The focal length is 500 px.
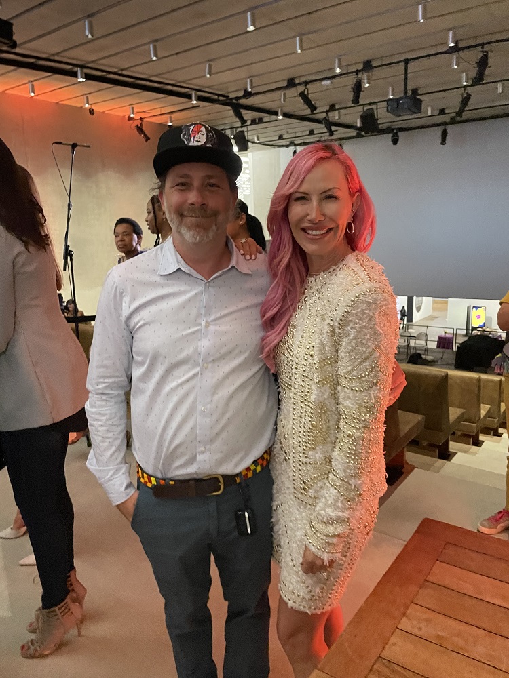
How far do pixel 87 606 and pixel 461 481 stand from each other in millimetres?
2309

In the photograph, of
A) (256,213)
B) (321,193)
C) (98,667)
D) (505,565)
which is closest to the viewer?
(321,193)

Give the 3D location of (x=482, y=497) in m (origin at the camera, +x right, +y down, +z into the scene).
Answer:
(1.37, 0.96, 3.01)

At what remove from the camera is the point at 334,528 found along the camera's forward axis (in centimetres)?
121

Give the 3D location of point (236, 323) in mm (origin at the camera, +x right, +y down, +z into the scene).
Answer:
(-48, -41, 1329)

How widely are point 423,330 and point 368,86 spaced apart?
6.20 m

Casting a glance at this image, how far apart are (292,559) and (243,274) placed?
2.55 ft

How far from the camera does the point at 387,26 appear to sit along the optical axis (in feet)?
15.4

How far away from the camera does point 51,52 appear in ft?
17.3

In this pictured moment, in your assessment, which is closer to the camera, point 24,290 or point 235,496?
point 235,496

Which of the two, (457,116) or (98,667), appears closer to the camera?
(98,667)

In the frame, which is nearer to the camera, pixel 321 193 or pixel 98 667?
pixel 321 193

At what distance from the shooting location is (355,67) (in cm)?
595

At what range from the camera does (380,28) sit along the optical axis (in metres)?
4.74

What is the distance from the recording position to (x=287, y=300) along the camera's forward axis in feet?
4.36

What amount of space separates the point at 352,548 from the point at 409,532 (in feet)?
4.92

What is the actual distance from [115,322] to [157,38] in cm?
458

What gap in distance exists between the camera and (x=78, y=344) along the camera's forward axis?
1.92 meters

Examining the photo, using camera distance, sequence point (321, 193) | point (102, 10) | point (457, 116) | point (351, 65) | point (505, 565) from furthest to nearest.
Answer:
point (457, 116) → point (351, 65) → point (102, 10) → point (505, 565) → point (321, 193)

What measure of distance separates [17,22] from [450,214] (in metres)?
7.66

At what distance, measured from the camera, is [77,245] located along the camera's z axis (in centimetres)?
759

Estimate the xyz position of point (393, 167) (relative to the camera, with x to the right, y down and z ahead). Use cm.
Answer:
(277, -342, 995)

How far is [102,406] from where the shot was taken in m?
1.41
